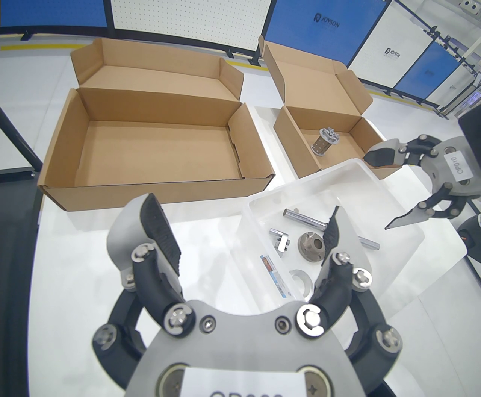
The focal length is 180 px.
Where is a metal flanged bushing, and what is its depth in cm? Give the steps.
Location: (311, 243)
Edges: (311, 232), (311, 261)
Size in the image = 261 − 232 = 29 px
True size ≈ 5.3 cm
Depth = focal length × true size / size in the image = 180 × 5.3 / 29 = 32.9 cm
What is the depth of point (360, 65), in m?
2.173
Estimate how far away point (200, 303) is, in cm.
6.6
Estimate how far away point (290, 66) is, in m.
0.550
